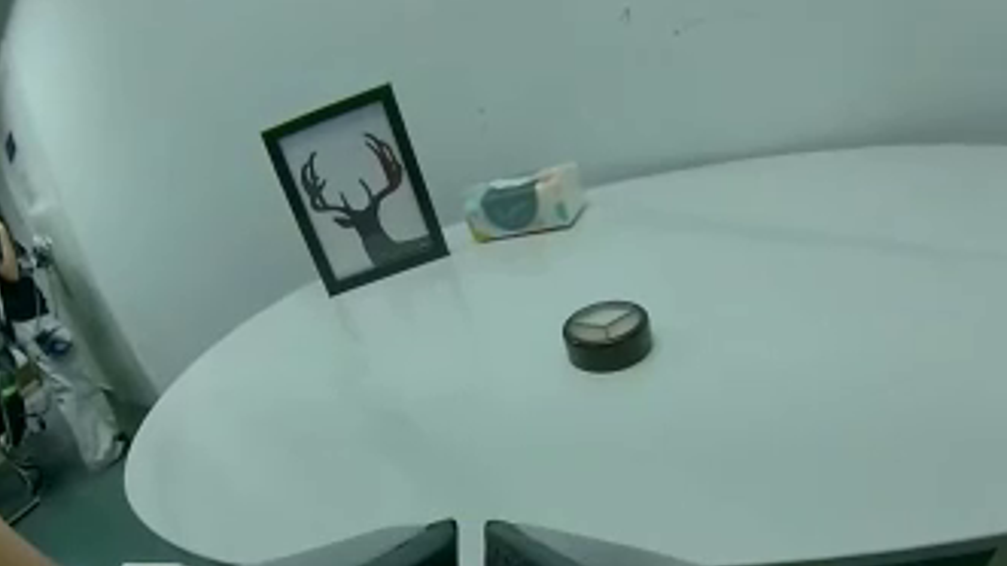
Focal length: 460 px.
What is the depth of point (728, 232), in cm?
34.8
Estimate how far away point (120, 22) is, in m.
0.99
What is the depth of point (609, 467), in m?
0.18
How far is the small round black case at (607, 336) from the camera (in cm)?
25.1
